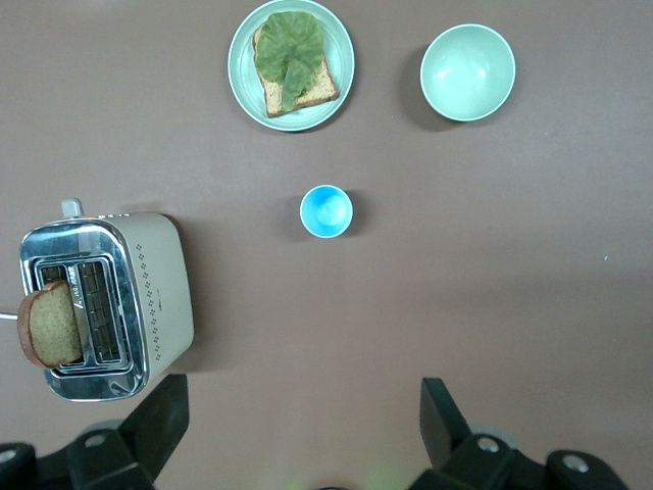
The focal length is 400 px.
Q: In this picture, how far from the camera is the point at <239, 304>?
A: approx. 69.2 centimetres
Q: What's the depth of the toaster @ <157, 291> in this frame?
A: approx. 57.2 centimetres
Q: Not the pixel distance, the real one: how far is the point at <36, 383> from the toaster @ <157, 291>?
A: approx. 39.0 centimetres
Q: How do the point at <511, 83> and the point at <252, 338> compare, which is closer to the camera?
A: the point at <511, 83>
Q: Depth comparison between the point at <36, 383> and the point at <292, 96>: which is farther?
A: the point at <36, 383>
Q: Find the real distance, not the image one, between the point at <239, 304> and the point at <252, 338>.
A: approx. 6.5 centimetres
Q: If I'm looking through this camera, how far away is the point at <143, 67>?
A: approx. 64.9 centimetres
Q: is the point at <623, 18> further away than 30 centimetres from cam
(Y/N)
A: Y
